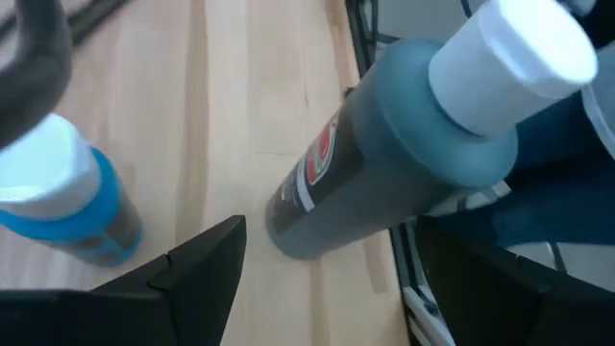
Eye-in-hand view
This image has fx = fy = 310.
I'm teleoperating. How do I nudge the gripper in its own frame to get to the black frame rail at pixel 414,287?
It's 62 millimetres to the right, 91 millimetres down and 79 millimetres forward.
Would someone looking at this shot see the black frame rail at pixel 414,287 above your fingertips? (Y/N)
N.
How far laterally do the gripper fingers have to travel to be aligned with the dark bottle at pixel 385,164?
Maybe 11 millimetres to the right.
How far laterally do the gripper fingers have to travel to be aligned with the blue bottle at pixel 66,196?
Maybe 76 millimetres to the left.
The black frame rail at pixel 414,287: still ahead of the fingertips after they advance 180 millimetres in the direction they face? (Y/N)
N
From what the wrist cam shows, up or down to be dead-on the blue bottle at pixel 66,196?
I'd say up.
